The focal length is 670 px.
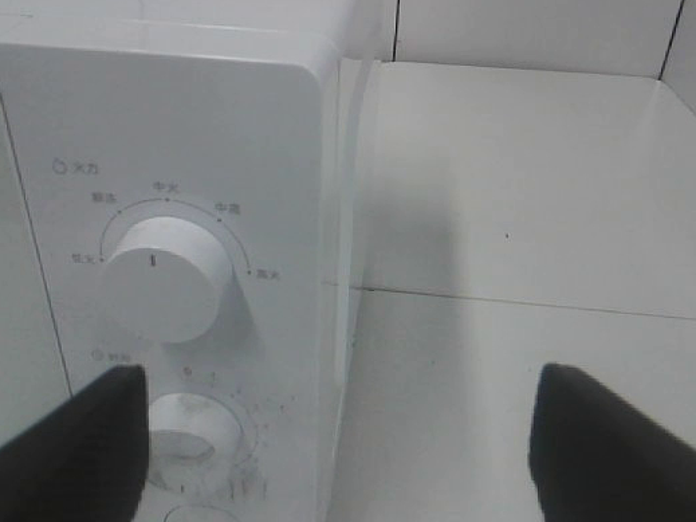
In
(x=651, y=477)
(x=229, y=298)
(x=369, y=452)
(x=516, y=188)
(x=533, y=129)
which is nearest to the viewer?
(x=651, y=477)

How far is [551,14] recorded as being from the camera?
935mm

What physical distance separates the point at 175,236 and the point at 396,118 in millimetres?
671

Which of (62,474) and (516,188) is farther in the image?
(516,188)

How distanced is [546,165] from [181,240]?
0.606 m

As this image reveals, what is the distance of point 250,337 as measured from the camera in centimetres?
23.0

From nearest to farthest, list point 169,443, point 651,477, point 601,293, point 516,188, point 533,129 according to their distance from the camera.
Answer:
point 651,477 < point 169,443 < point 601,293 < point 516,188 < point 533,129

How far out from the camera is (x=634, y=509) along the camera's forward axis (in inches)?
3.45

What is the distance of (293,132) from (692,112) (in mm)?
849

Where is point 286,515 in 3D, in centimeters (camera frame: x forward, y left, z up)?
(28.0, 2.5, -10.4)

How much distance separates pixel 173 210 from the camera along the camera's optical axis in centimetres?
20.7

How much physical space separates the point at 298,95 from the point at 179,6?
2.82 inches

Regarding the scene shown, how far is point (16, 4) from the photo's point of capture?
217mm

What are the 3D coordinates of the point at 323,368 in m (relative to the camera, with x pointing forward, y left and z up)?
(0.255, 0.009, -0.041)

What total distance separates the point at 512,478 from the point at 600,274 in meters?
0.239

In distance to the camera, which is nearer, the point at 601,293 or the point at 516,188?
the point at 601,293

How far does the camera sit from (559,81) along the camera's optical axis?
3.256ft

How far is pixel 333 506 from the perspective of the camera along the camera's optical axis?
0.361 meters

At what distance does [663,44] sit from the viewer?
936 millimetres

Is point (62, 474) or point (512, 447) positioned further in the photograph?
point (512, 447)

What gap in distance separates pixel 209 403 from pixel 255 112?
11.3cm

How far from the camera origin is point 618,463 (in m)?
0.091

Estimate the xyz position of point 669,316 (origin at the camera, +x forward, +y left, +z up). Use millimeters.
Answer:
(518, -245, -42)
